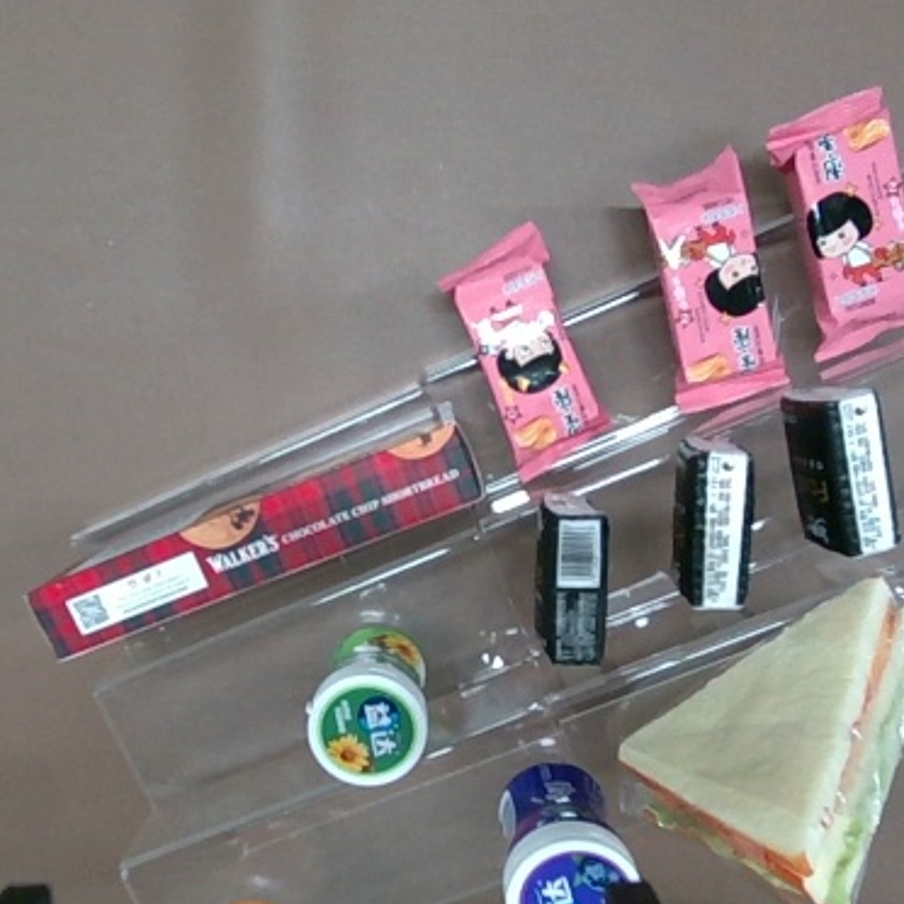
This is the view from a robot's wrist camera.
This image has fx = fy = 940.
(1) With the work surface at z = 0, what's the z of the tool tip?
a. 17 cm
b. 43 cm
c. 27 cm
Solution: b
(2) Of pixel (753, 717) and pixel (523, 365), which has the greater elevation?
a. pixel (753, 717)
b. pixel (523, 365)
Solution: a
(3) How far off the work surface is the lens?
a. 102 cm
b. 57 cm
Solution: b
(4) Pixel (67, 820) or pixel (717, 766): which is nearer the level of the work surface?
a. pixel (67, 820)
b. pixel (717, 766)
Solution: a
